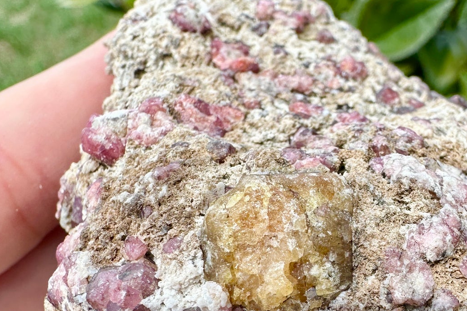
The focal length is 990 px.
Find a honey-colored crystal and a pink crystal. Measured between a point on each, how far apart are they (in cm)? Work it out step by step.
Honey-colored crystal: at (282, 242), depth ≈ 10.7 cm
Pink crystal: at (123, 297), depth ≈ 10.6 cm
Offset in the image plane ≈ 1.8 cm
Depth offset = 10.7 − 10.6 = 0.1 cm
Total distance = √(offset in the image plane² + depth offset²) = √(1.8² + 0.1²) = 1.8 cm
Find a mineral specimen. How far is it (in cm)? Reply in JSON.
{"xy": [273, 221], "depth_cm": 10.8}
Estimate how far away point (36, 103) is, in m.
0.153
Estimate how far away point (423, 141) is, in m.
0.120
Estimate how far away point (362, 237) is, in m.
0.111
